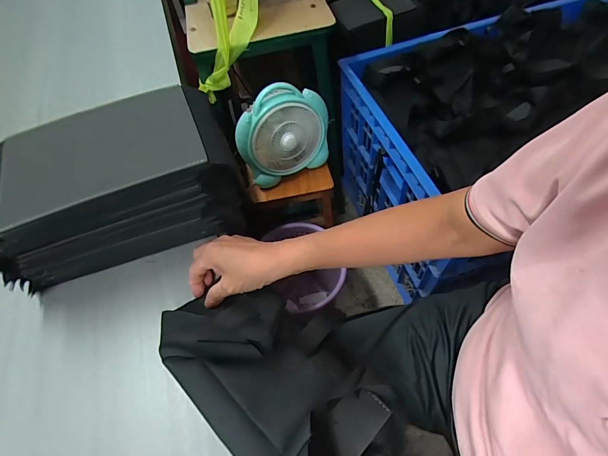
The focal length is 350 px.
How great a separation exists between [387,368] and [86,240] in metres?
0.413

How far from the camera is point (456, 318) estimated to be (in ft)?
1.547

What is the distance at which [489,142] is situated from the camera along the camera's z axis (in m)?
0.740

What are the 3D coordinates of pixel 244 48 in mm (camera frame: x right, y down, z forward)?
(-134, -402, 782)

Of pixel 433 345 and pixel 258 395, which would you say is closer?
pixel 258 395

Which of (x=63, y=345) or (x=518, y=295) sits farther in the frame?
(x=63, y=345)

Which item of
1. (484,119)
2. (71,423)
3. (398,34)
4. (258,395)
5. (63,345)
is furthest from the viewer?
(398,34)

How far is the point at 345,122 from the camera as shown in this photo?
1.069 m

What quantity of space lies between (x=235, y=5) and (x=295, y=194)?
46.1cm

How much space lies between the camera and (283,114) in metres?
0.837

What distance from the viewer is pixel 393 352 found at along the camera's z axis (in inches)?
18.75

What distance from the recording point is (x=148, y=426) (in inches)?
15.31

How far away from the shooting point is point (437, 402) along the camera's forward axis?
1.484 ft

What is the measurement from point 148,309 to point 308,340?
0.216m

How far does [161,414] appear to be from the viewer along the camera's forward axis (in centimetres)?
39.4

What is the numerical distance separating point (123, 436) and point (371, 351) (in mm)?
316

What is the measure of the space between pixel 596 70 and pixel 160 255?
1.077 metres

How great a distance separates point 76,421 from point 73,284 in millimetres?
179

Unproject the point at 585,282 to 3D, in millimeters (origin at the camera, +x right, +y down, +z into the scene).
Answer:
(189, 36, 233)

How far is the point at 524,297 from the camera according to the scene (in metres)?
0.298

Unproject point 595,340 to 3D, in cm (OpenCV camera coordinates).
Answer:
(18.3, 7.0, 21.8)

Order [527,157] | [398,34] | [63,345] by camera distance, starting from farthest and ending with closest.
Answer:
1. [398,34]
2. [63,345]
3. [527,157]

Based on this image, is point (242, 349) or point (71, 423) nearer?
point (242, 349)
